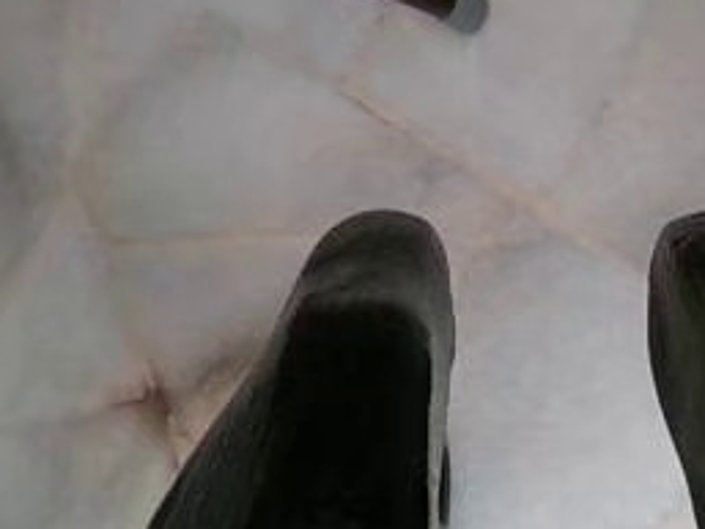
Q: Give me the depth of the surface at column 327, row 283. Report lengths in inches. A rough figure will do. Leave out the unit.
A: 3
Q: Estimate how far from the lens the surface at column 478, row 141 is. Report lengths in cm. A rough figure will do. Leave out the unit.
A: 68
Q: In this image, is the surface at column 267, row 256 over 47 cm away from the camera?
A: Yes.
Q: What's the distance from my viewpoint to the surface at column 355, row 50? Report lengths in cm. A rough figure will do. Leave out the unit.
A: 70
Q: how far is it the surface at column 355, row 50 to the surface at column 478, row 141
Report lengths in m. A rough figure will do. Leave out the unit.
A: 0.10
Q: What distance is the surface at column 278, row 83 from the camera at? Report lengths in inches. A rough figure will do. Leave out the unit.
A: 28
